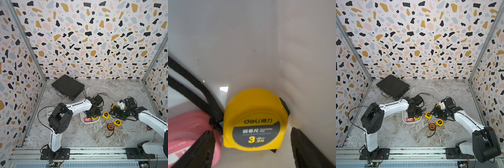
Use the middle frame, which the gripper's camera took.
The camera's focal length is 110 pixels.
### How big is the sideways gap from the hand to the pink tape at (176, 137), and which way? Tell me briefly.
Estimate: 60mm left.

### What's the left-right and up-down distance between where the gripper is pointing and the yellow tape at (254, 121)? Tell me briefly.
Adjust 1mm right and 19mm up.

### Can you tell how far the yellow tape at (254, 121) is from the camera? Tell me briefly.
Approximately 83mm.

